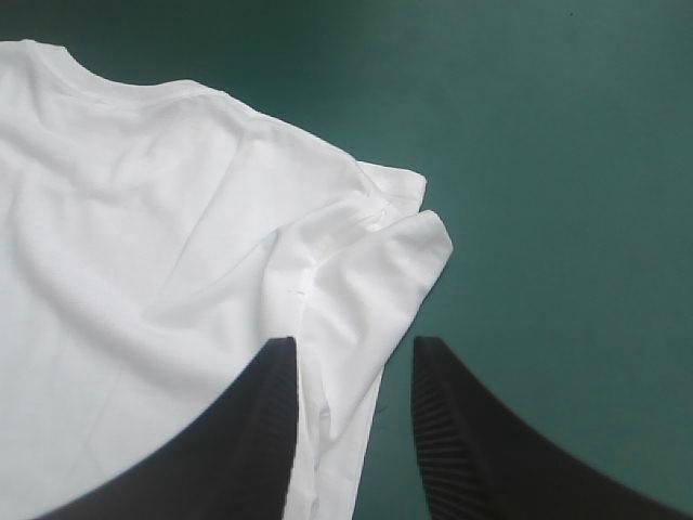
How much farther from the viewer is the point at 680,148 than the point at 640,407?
10.1 cm.
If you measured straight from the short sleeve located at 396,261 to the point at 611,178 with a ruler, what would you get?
18.5 cm.
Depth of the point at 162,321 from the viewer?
35.3 cm.
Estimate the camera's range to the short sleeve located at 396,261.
37.8 cm.
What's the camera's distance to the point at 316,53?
47.8 cm.
